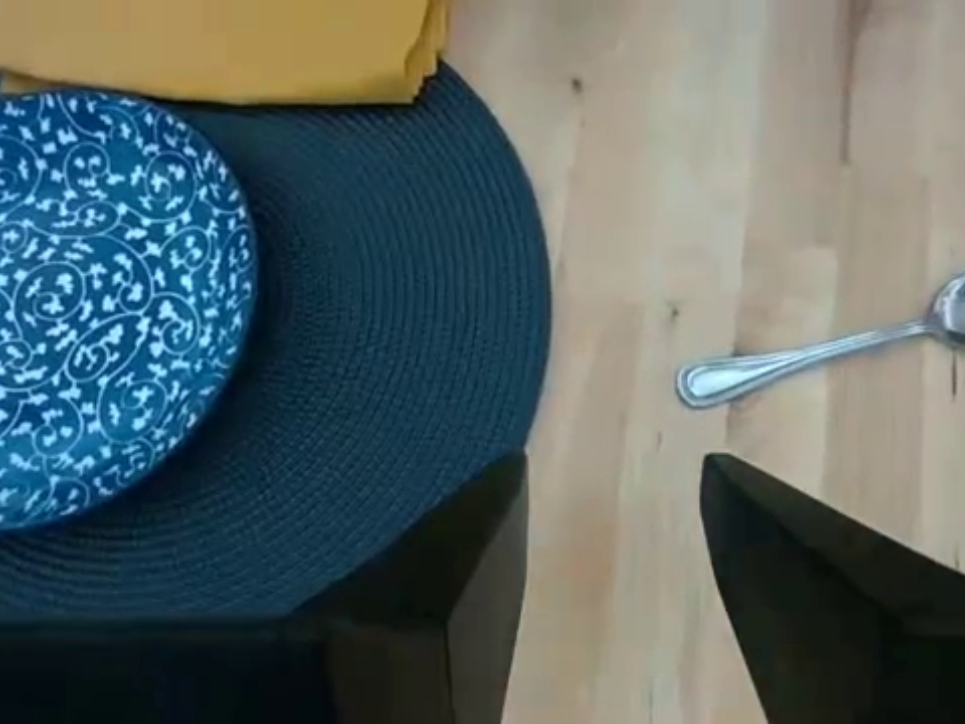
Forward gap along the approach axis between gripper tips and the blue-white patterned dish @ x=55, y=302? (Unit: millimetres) Approximately 203mm.
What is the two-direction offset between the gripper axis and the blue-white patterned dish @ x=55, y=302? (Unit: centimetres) Move 25.2cm to the left and 2.4cm down.
